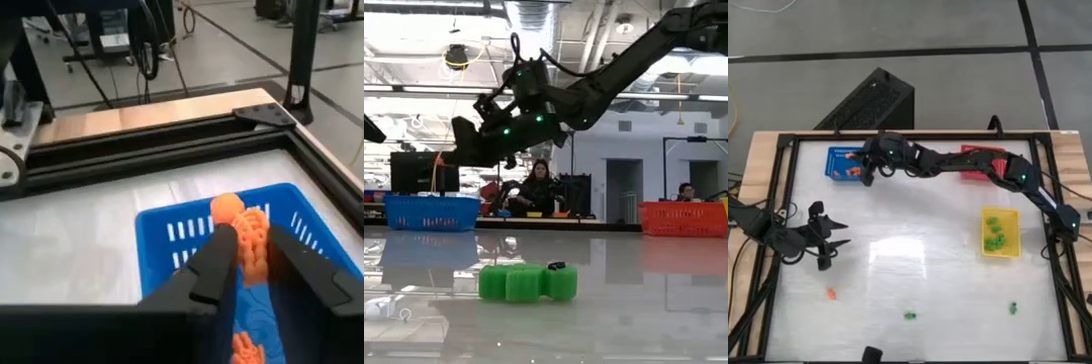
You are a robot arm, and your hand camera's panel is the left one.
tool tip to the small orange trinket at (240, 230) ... 7 millimetres.
